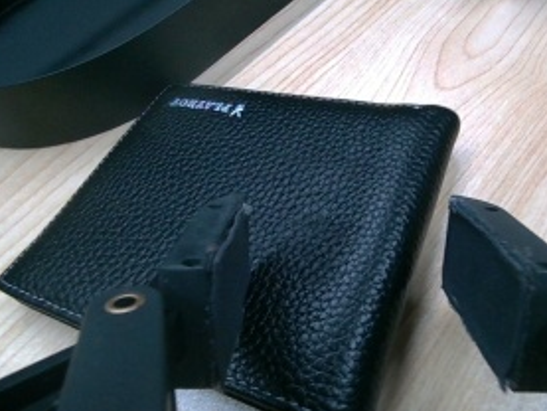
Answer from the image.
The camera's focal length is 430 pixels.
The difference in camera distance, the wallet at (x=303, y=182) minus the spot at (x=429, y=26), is -53 millimeters.
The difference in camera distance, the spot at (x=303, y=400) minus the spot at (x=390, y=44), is -86 millimeters.
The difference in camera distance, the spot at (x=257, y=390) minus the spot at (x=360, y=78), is -73 millimeters.
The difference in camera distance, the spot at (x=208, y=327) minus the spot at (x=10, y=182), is -105 millimeters.
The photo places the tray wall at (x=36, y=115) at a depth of 168 millimeters.
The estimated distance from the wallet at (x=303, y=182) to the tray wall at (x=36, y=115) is 111 millimeters.
